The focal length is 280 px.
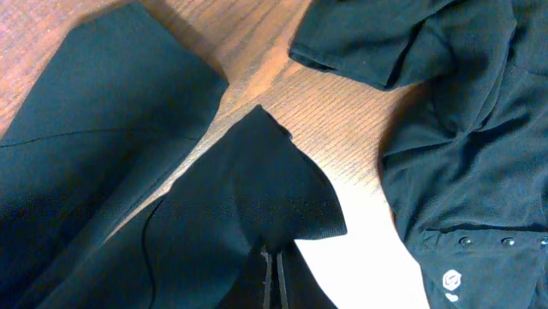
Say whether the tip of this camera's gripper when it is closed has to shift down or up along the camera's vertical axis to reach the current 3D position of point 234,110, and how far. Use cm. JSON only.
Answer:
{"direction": "up", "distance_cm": 7.5}

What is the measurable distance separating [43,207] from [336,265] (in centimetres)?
30.8

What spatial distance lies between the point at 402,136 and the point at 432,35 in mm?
89

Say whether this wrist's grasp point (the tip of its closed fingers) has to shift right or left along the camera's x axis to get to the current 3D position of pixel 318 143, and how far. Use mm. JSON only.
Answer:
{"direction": "right", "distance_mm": 46}

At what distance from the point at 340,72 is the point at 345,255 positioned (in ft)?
0.634

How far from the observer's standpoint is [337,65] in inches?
9.54

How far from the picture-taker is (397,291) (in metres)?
0.320

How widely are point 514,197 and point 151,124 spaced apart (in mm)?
357

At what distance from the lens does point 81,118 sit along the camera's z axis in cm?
25.3

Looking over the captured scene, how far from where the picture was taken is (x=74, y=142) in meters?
0.259

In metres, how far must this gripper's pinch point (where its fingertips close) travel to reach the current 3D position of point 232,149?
0.080

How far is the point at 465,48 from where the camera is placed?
0.225m

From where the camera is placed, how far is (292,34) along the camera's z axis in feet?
0.809

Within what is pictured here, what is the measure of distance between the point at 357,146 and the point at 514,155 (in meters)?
0.146

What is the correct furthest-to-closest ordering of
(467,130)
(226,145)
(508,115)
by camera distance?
(508,115)
(467,130)
(226,145)

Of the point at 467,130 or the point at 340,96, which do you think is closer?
the point at 467,130

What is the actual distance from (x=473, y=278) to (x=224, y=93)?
1.094 ft

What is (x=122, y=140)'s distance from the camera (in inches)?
10.26

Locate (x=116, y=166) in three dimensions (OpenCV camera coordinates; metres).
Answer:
(-0.149, 0.012, 0.266)

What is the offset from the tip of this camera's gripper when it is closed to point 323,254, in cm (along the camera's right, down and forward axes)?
(5.7, 7.5, 20.8)

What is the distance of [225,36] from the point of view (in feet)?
0.801

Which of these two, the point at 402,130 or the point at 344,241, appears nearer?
the point at 402,130

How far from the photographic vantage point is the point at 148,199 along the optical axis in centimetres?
27.9

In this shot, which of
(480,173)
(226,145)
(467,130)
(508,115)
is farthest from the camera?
(480,173)

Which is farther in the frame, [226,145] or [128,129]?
[128,129]

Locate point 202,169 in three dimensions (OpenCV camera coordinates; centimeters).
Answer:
(-4.1, 1.0, 16.7)

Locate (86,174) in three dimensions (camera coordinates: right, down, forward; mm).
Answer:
(-179, 21, 267)
